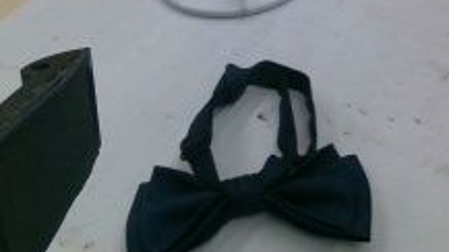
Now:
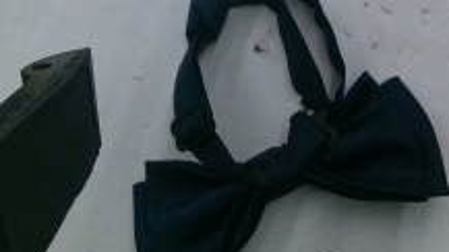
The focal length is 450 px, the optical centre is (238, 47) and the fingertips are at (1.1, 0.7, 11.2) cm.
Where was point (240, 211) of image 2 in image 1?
[209, 210]
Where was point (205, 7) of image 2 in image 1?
[232, 78]
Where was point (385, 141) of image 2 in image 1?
[330, 188]
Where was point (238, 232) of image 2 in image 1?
[203, 224]
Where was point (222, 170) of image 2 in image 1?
[206, 179]
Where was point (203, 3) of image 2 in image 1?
[231, 75]
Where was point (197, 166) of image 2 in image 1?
[190, 175]
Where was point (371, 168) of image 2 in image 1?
[316, 205]
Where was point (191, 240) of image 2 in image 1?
[167, 222]
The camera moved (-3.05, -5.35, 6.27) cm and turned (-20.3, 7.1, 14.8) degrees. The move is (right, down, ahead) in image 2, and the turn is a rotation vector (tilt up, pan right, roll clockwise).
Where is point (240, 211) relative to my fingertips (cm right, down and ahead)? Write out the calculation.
Same point in image 1: (209, 210)
Lens distortion: small
With the camera's turn undone = (209, 210) rotated by (20.3, -7.1, -14.8) degrees = (177, 55)
Parallax in y = 55 - 211 = -156 px
Pixels from centre = 55 - 47 = 8 px
Depth = (focal length * move down - pixels from centre * move ahead) / parallax = (450 * (-5.35) - 8 * 6.27) / (-156) = (-2407.5 - 50.16) / (-156) = -2457.66 / (-156) = 15.8 cm
Right of the camera = (x - centre x) * depth / focal length = (240 - 238) * 15.8 / 450 = 0.1 cm
Down from the camera = (y - centre y) * depth / focal length = (211 - 47) * 15.8 / 450 = 5.8 cm
From the fingertips = (right, down, depth) - fingertips = (0.1, 5.8, 15.8) - (1.1, 0.7, 11.2) = (-1.0, 5.1, 4.6) cm
If I closed now, would that point be between the fingertips? no
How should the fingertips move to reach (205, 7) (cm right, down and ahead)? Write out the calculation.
Same point in image 1: (232, 78)
Lens distortion: small
With the camera's turn undone = (232, 78) rotated by (20.3, -7.1, -14.8) degrees = (162, -76)
Parallax in y = -76 - 7 = -83 px
Pixels from centre = -76 - 47 = -123 px
Depth = (focal length * move down - pixels from centre * move ahead) / parallax = (450 * (-5.35) - (-123) * 6.27) / (-83) = (-2407.5 - (-771.21)) / (-83) = -1636.29 / (-83) = 19.7 cm
Right of the camera = (x - centre x) * depth / focal length = (205 - 238) * 19.7 / 450 = -1.4 cm
Down from the camera = (y - centre y) * depth / focal length = (7 - 47) * 19.7 / 450 = -1.8 cm
From the fingertips = (right, down, depth) - fingertips = (-1.4, -1.8, 19.7) - (1.1, 0.7, 11.2) = (-2.5, -2.5, 8.5) cm
If I closed now, would that point be between the fingertips? no
